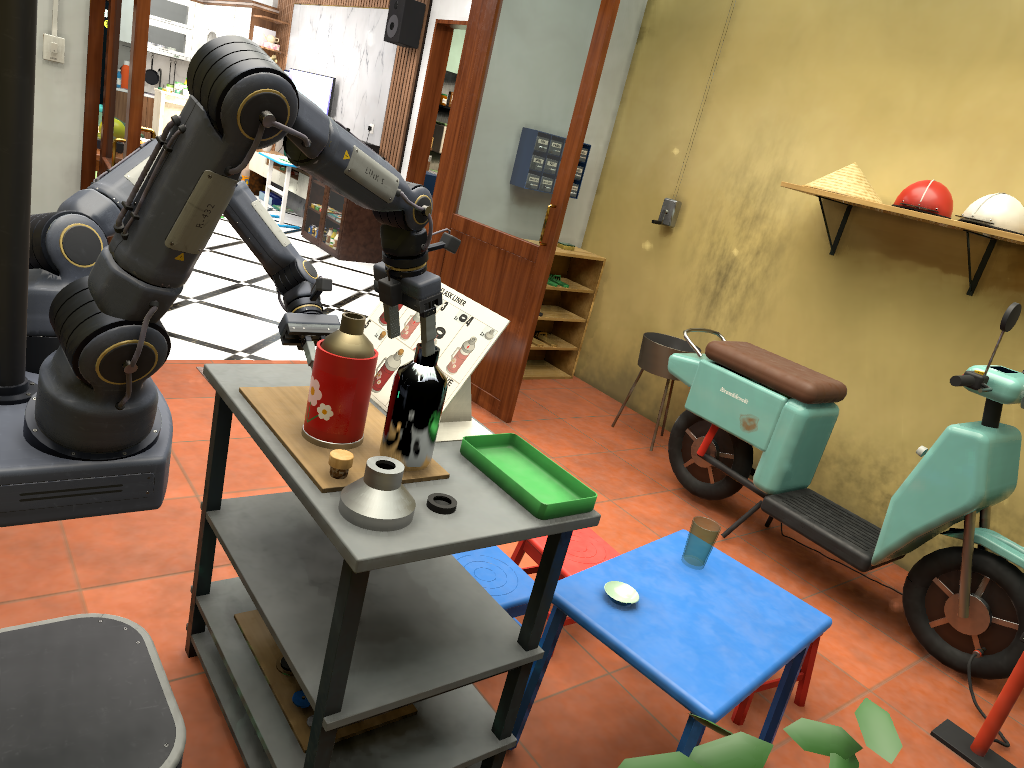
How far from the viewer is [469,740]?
1506mm

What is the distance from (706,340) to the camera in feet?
13.142

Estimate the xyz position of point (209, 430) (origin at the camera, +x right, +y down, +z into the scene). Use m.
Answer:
(-1.195, 0.184, 2.888)

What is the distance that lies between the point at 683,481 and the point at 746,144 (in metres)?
1.796

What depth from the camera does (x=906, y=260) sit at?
3.194 m

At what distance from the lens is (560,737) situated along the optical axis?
71.52 inches

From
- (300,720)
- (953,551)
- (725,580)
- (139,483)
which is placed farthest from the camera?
(953,551)

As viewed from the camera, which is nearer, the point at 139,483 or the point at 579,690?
the point at 139,483

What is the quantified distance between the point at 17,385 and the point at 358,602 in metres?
0.573

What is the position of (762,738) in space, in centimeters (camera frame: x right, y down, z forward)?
(64.2, 90.9, 187.5)

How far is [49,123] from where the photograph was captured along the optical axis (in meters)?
2.827

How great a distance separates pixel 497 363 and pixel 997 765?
250.5 cm

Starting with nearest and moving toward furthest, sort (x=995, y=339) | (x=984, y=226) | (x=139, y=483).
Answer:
(x=139, y=483) < (x=984, y=226) < (x=995, y=339)

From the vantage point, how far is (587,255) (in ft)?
14.469

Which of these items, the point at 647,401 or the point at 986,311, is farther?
the point at 647,401

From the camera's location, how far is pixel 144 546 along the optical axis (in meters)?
2.125

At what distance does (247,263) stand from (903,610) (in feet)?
15.709

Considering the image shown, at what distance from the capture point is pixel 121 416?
35.75 inches

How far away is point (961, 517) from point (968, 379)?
51.6cm

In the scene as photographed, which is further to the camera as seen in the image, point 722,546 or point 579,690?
point 722,546

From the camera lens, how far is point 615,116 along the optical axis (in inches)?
176.68

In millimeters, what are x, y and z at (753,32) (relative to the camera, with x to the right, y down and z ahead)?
(1240, -1805, 3754)

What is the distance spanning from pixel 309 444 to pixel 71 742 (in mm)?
615
